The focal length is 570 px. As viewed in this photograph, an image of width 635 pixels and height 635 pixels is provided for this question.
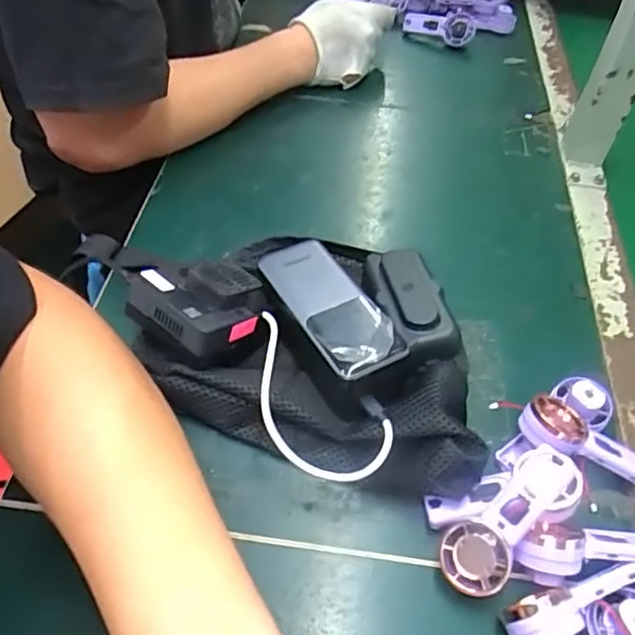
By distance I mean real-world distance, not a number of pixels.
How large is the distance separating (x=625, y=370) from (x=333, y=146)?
34.2 cm

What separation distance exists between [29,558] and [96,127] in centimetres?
32.7

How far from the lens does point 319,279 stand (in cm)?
41.4

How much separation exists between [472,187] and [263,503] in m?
0.368

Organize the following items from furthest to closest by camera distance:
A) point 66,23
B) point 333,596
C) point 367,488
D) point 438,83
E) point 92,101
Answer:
point 438,83, point 92,101, point 66,23, point 367,488, point 333,596

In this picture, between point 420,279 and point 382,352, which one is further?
point 420,279

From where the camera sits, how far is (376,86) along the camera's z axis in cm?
66.7

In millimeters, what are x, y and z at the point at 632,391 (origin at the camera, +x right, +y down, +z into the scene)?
(238, 56, 430)

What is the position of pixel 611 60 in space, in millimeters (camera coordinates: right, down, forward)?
(279, -244, 533)

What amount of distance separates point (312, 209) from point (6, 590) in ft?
1.200

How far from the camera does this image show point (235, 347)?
1.315 feet

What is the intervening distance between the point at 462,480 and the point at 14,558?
269 mm

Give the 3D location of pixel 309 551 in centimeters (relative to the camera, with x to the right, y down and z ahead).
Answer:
(-0.5, 14.1, 35.0)

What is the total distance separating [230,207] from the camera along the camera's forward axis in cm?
52.7

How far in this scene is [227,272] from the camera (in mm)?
414

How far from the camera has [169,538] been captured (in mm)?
251

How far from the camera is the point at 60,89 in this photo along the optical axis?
45.2cm

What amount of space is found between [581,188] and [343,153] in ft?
0.806

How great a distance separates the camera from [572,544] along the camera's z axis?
0.316m

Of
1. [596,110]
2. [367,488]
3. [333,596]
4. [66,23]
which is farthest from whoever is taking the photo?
[596,110]

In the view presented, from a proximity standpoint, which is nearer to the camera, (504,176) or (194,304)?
(194,304)

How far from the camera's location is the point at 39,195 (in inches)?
30.93

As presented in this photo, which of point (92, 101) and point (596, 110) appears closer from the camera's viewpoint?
point (92, 101)
